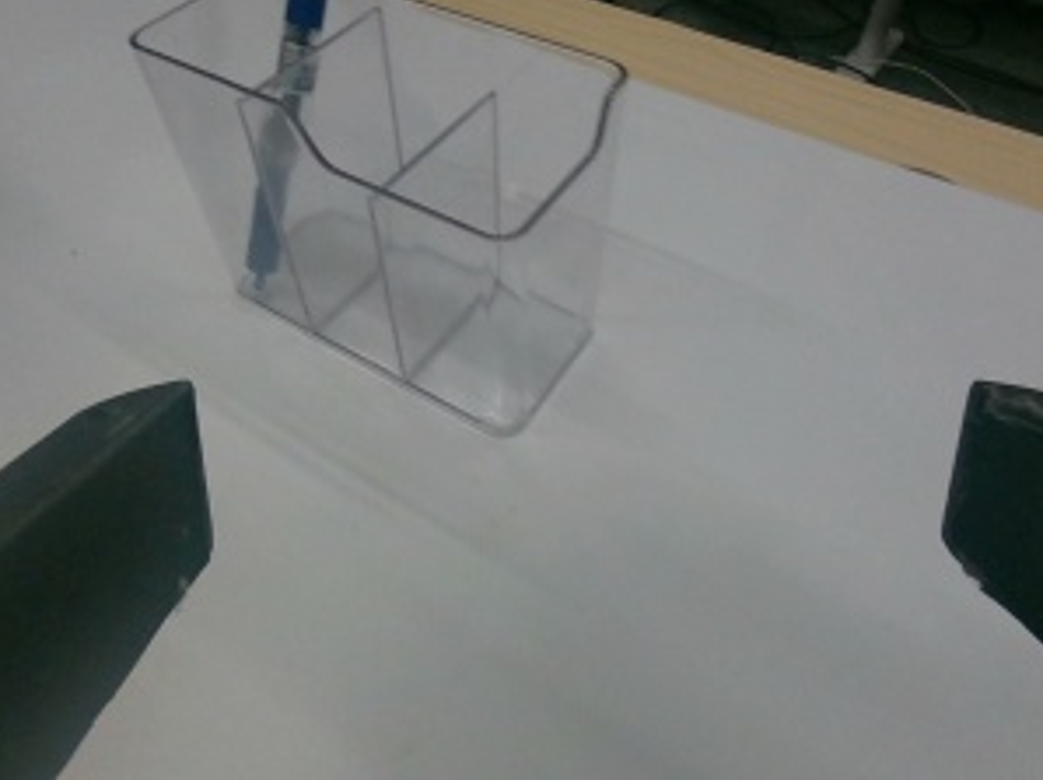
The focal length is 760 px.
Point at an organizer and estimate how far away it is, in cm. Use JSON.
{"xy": [404, 183], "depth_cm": 20.3}
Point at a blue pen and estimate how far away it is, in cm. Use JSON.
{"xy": [264, 211], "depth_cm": 22.8}
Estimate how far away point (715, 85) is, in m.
0.409
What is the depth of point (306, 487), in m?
0.236
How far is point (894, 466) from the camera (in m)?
0.238
